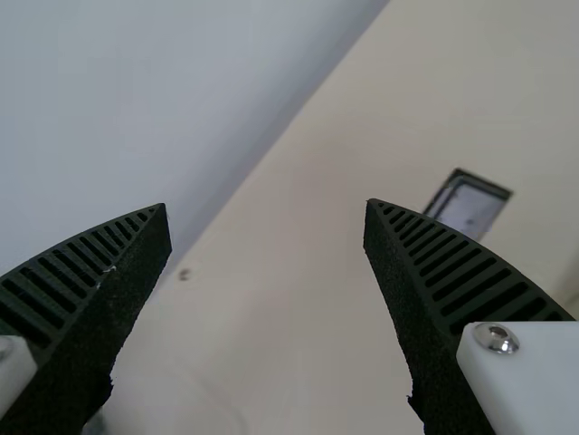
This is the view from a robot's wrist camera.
> Figure out the depth difference between the surface at (201, 201) and the closer surface at (4, 127)
15.1 centimeters
> Find the distance between the surface at (232, 261) and the camera.
38.4 centimeters
> What's the camera depth reading for the surface at (468, 56)?
36.5 centimeters
> The surface at (508, 208) — depth?
28.7 centimeters
> If I drew a straight line from the surface at (486, 140) to the surface at (201, 201), how long would it be?
32.1 centimeters
> Is the camera closer to the surface at (486, 140) than to the surface at (485, 29)? (yes/no)
yes
> Estimate, in the real 3D scene, the distance from the surface at (485, 29) to the surface at (4, 127).
46.9 centimeters
> What's the distance between the surface at (232, 261) and the surface at (508, 208)?
26.7 centimeters
